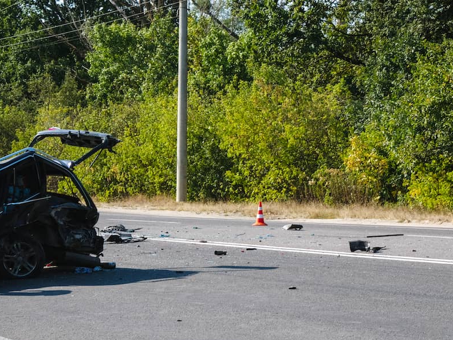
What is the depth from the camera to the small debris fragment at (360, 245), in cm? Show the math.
Edge pixels: (349, 246), (370, 246)
True size across the view ≈ 37.7 cm
Apparent size = 370 - 349 = 21 px
Focal length ≈ 720 px
Depth = focal length * true size / apparent size = 720 * 37.7 / 21 = 1292.6 cm
